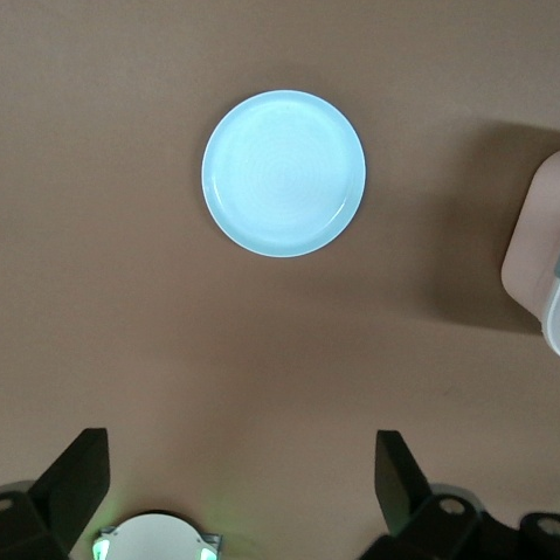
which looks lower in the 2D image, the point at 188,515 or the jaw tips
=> the point at 188,515
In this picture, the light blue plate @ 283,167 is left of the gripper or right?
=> right
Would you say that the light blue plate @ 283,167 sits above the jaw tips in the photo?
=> yes
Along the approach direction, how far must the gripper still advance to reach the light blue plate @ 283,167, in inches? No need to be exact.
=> 15
